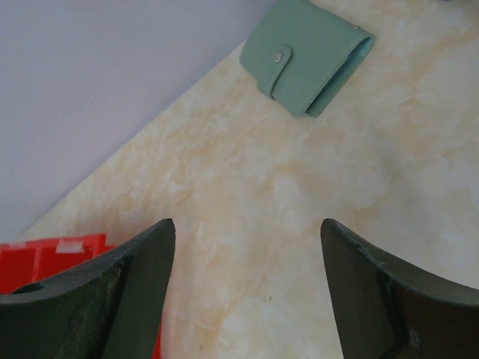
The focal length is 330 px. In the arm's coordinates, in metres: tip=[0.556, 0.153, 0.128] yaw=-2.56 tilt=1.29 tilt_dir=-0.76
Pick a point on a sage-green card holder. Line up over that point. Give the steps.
Sage-green card holder: at (306, 48)
Spot straight below the gripper: (341, 249)
Error right in the image: about -0.004 m
Error up in the image: about 0.157 m
Image right, in the arm's axes = (cos(yaw), sin(yaw)) = (cos(-2.56), sin(-2.56)) = (-0.836, -0.549)
Image up, in the arm's axes = (-sin(yaw), cos(yaw)) = (0.549, -0.836)
Move = error right * image right + error up * image up = -0.004 * (-0.836, -0.549) + 0.157 * (0.549, -0.836) = (0.090, -0.129) m
Goal = tip + move = (0.556, 0.153) + (0.090, -0.129) = (0.646, 0.024) m
Length of the move = sqrt(0.090^2 + (-0.129)^2) = 0.157 m
Lined up before the move (within 0.02 m)? 0.157 >= 0.02, so no
